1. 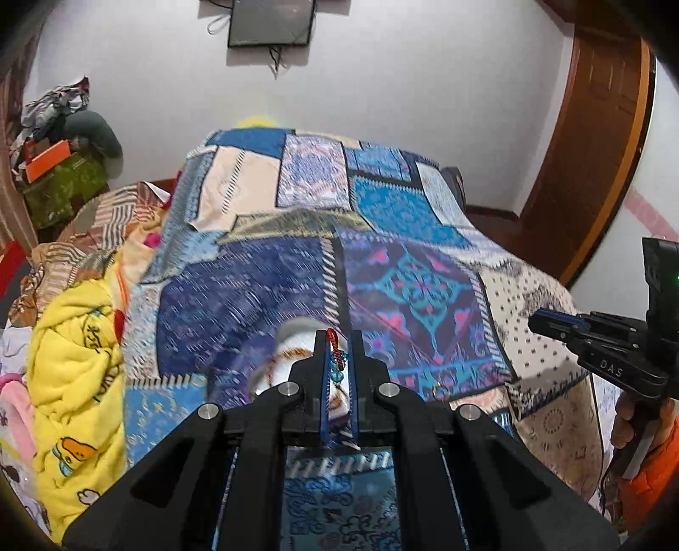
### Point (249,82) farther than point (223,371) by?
Roughly 31.4 inches

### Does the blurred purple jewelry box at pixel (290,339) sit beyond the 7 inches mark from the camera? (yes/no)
Yes

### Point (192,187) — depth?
Roughly 18.1 inches

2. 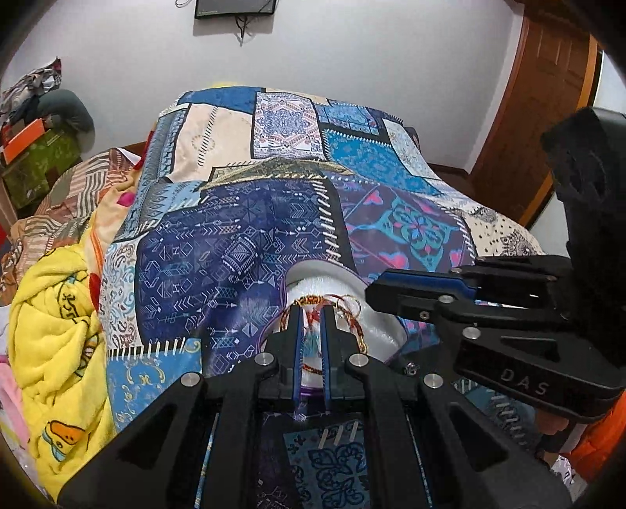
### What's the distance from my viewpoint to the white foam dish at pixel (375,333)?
Roughly 6.2 inches

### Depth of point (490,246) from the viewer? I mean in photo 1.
Roughly 20.8 inches

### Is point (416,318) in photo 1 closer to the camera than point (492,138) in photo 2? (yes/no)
Yes

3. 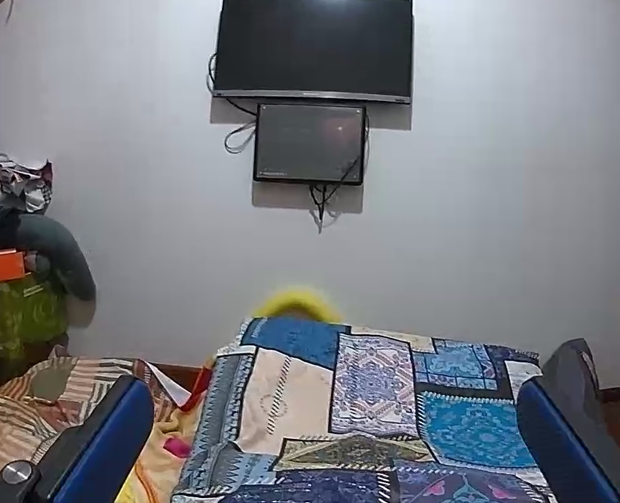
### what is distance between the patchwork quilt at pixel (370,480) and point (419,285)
Roughly 48.8 inches

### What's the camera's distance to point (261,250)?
Roughly 66.0 inches

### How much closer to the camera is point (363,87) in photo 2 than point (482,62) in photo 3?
12.9 inches

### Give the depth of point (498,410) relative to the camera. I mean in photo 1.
Roughly 8.2 inches

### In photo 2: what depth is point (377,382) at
Roughly 2.6 inches

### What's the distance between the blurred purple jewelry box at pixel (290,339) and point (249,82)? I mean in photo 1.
Roughly 53.4 inches

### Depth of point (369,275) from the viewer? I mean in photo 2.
Roughly 8.8 inches

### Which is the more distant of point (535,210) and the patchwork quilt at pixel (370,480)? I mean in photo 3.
Point (535,210)

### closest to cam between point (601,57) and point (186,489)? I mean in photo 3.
Point (186,489)

